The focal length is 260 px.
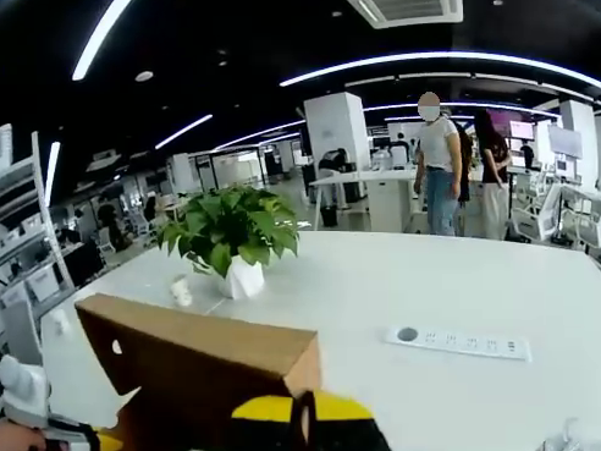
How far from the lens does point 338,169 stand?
5.184 m

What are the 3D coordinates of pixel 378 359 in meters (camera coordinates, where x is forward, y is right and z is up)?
(0.379, 0.134, -0.224)

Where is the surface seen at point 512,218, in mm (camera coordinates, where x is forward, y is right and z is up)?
(2041, 2209, 197)

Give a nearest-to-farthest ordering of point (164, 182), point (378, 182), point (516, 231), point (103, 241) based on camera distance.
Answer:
1. point (516, 231)
2. point (378, 182)
3. point (103, 241)
4. point (164, 182)

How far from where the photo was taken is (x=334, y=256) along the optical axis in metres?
0.865

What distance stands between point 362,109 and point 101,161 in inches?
229.69

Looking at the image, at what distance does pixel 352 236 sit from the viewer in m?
1.033

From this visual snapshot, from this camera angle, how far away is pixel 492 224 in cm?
213.9

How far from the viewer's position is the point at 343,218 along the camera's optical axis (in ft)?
14.029

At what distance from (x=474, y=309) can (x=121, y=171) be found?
250.05 inches

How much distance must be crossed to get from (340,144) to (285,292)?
515.8 cm

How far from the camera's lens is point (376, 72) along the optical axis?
437.9cm

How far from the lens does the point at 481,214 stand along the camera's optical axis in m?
2.279

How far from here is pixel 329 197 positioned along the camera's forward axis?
4.341 meters

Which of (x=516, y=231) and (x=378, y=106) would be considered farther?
(x=378, y=106)

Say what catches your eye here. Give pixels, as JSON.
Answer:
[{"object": "raised lid", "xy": [194, 361]}]

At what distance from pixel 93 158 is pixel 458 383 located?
19.953 feet

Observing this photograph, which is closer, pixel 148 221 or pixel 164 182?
pixel 148 221
